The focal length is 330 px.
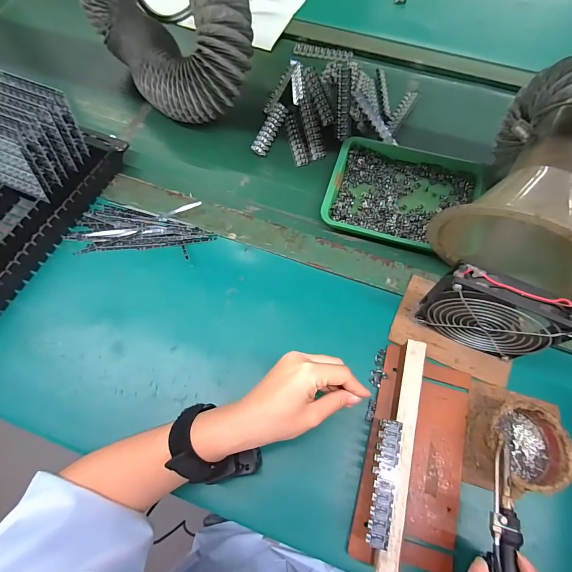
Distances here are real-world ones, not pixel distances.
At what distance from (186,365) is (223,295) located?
0.098m

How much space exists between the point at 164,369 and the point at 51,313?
0.569ft

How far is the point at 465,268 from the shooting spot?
29.7 centimetres

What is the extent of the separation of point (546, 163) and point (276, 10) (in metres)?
0.608

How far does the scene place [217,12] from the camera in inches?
18.72

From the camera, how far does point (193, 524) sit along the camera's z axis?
49.2 centimetres

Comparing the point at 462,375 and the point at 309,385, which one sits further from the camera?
the point at 462,375

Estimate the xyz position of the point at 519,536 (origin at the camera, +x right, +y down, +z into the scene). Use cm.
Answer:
(19.6, 21.1, 25.0)

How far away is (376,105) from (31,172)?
0.511 metres

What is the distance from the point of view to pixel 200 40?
19.49 inches

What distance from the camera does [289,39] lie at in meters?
0.650

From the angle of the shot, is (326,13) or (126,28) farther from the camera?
(326,13)

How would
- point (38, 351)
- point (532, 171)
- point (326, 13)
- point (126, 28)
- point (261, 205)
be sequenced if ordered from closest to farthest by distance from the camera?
point (532, 171) < point (38, 351) < point (261, 205) < point (126, 28) < point (326, 13)

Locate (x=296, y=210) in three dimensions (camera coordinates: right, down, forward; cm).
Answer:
(1.7, -11.0, 49.4)

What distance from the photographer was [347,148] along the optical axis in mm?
508

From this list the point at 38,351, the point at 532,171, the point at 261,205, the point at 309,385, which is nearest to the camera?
the point at 309,385

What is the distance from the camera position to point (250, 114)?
56.9 centimetres

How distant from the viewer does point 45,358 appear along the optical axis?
0.399 metres

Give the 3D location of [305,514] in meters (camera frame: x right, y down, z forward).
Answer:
(0.020, 0.237, 0.321)

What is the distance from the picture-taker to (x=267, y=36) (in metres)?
0.651

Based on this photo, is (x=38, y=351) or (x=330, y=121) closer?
(x=38, y=351)

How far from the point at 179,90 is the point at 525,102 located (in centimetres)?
46.6

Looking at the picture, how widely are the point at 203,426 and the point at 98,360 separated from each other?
0.194m
